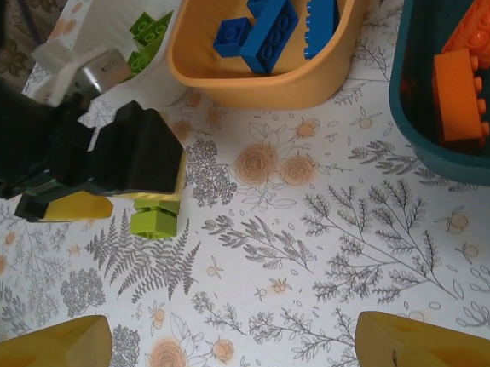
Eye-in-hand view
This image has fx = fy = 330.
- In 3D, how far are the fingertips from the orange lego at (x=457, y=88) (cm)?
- 21.1 centimetres
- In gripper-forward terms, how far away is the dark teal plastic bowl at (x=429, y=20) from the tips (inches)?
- 8.1 inches
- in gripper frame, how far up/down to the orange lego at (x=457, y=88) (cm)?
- 4.9 centimetres up
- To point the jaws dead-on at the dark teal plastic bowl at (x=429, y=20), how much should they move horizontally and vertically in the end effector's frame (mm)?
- 149 millimetres to the right, 91 millimetres up
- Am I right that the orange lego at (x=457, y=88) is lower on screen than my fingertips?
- no
